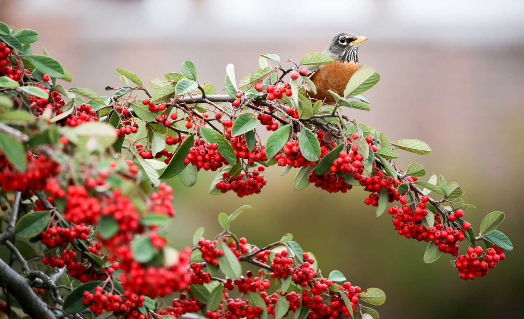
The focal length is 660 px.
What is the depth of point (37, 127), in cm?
57.7
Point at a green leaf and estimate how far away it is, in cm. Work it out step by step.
Position in the image: (178, 159)
Edge pixels: (164, 179), (193, 135)
Apparent span = sqrt((193 - 164)**2 + (179 - 135)**2) = 53 px
True span ~ 6.0 cm
Depth = focal length * true span / apparent span = 660 * 6.0 / 53 = 74.7 cm
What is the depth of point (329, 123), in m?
0.743
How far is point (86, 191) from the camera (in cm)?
55.3
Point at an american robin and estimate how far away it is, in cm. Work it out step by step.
Position in the image: (338, 66)
Edge pixels: (317, 99), (355, 34)
Apparent span = sqrt((355 - 317)**2 + (99 - 34)**2) = 75 px
True span ~ 11.2 cm
Depth = focal length * true span / apparent span = 660 * 11.2 / 75 = 98.6 cm
